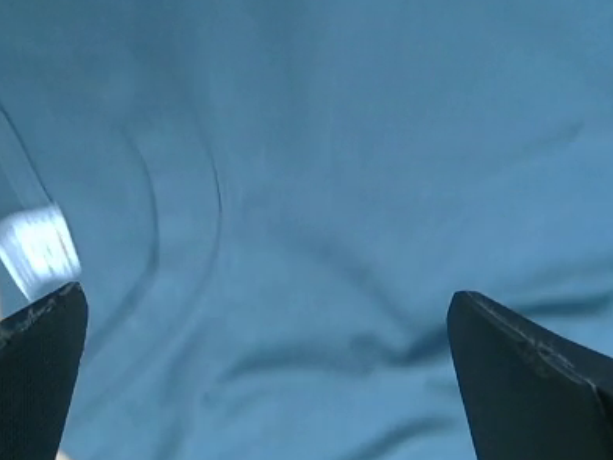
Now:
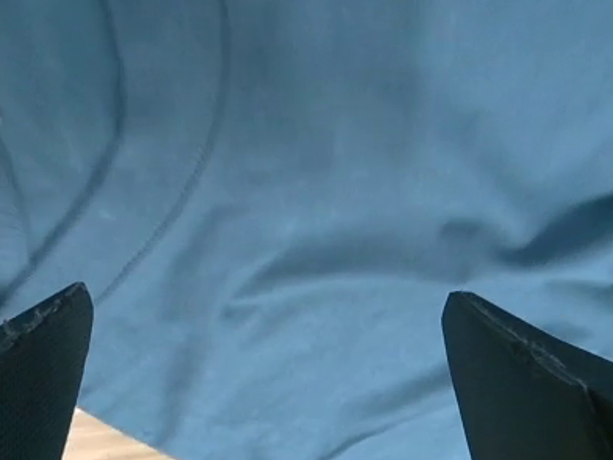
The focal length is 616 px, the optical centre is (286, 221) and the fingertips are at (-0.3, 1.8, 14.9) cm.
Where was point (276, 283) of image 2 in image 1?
[239, 375]
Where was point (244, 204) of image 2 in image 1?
[223, 319]
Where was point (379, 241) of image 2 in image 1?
[310, 347]
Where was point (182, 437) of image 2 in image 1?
out of view
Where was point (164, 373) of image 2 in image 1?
[156, 446]
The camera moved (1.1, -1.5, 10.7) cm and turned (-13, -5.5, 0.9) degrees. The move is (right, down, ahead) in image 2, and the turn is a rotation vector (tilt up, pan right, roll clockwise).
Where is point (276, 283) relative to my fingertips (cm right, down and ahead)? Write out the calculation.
Same point in image 1: (239, 375)
Lens distortion: small
Corrected for the turn = (239, 375) rotated by (13, 5.5, -0.9) degrees = (300, 232)
Shift in y = 232 - 283 = -51 px
Pixels from centre = 232 - 221 = 11 px
Depth = (focal length · move down - pixels from centre · move ahead) / shift = (616 · (-1.5) - 11 · 10.7) / (-51) = (-924 - 117.7) / (-51) = -1041.7 / (-51) = 20.4 cm
Right of the camera = (x - centre x) · depth / focal length = (276 - 286) · 20.4 / 616 = -0.3 cm
Down from the camera = (y - centre y) · depth / focal length = (283 - 221) · 20.4 / 616 = 2.1 cm
From the fingertips = (right, down, depth) - fingertips = (-0.3, 2.1, 20.4) - (-0.3, 1.8, 14.9) = (0.0, 0.3, 5.5) cm
Would the fingertips close on that exact spot? no
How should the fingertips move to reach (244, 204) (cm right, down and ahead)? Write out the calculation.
Same point in image 1: (223, 319)
Lens distortion: small
Corrected for the turn = (223, 319) rotated by (13, 5.5, -0.9) degrees = (283, 179)
Shift in x = 283 - 244 = 39 px
Pixels from centre = 283 - 286 = -3 px
Depth = (focal length · move right - pixels from centre · move ahead) / shift = (616 · 1.1 - (-3) · 10.7) / 39 = (677.6 - (-32.1)) / 39 = 709.7 / 39 = 18.2 cm
Right of the camera = (x - centre x) · depth / focal length = (244 - 286) · 18.2 / 616 = -1.2 cm
Down from the camera = (y - centre y) · depth / focal length = (204 - 221) · 18.2 / 616 = -0.5 cm
From the fingertips = (right, down, depth) - fingertips = (-1.2, -0.5, 18.2) - (-0.3, 1.8, 14.9) = (-0.9, -2.3, 3.3) cm
Would the fingertips close on that exact spot? no
